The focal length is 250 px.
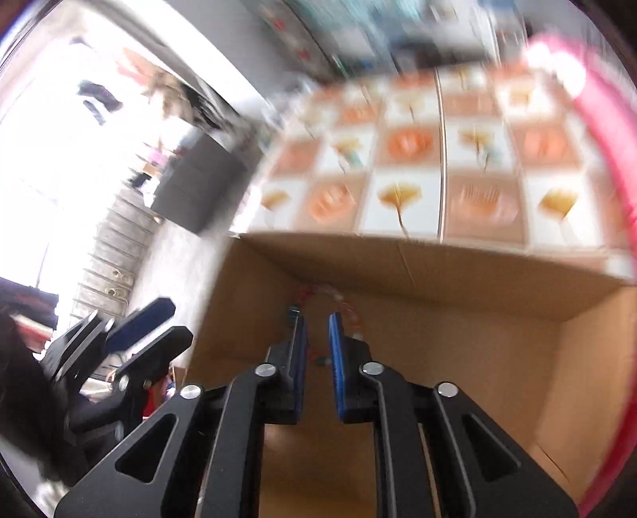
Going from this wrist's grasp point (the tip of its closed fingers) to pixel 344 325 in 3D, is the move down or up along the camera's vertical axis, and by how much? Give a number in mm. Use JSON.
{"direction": "down", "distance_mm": 24}

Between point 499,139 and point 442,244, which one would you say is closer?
point 442,244

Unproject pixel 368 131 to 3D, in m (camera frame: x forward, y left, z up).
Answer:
(0.331, -0.081, 0.202)

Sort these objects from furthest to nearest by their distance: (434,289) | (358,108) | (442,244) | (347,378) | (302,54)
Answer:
(302,54) → (358,108) → (434,289) → (442,244) → (347,378)

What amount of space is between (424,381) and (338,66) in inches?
72.55

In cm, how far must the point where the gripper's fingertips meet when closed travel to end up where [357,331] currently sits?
10.6

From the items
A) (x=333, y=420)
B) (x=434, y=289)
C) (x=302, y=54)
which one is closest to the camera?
(x=434, y=289)

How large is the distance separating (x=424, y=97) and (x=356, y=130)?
0.135 m

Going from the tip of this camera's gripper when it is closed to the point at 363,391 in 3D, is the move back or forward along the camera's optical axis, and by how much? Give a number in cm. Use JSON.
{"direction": "back", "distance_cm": 5.9}

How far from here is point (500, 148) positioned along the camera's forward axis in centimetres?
21.1

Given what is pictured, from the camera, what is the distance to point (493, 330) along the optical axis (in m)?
0.160

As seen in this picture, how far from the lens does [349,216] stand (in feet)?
0.932

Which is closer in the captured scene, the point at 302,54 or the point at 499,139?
the point at 499,139

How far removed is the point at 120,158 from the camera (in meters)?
1.624

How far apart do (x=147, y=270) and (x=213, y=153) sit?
4.105 ft

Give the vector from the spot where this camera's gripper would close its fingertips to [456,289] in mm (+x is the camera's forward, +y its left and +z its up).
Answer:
(30, -103, 17)

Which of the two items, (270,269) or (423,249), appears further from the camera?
(270,269)

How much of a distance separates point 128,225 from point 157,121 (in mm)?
1096

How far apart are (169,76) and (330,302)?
194.3cm

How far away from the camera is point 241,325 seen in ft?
0.692

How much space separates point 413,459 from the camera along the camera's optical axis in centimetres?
3.9

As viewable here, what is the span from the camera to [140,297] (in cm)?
169.0

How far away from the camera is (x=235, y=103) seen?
134.5 cm

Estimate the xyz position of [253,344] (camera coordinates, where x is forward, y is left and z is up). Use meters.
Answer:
(0.225, 0.061, -0.079)

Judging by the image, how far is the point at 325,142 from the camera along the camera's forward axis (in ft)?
1.200

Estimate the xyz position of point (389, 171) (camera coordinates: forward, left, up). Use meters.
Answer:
(0.282, -0.092, 0.115)

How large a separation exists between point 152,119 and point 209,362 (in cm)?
199.0
